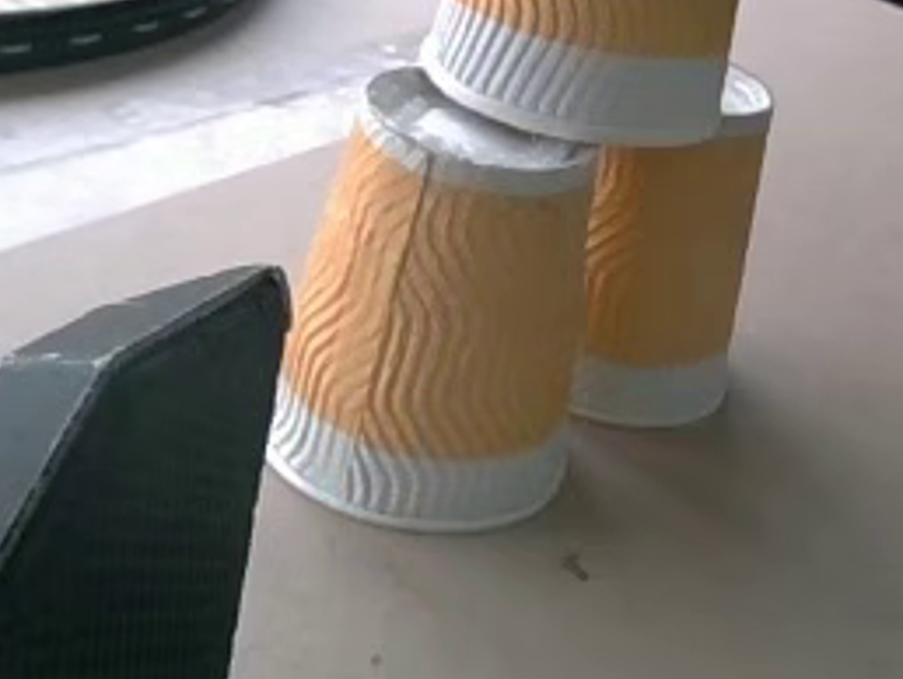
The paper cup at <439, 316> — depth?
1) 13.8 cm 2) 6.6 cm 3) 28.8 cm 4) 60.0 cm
3
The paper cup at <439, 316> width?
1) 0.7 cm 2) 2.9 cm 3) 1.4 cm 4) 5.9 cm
4
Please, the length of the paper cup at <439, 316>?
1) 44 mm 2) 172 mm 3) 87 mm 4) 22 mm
3
